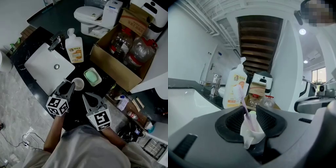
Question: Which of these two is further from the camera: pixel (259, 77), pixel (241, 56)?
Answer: pixel (241, 56)

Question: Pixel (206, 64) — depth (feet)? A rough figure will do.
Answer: 5 ft

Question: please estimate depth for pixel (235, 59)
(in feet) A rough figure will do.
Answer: 11 ft

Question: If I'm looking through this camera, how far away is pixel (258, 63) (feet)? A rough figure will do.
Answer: 7 ft

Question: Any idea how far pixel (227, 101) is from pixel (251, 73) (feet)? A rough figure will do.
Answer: 8 ft

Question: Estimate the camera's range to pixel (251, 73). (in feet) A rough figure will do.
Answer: 8 ft

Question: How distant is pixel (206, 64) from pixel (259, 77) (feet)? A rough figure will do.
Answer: 7 ft

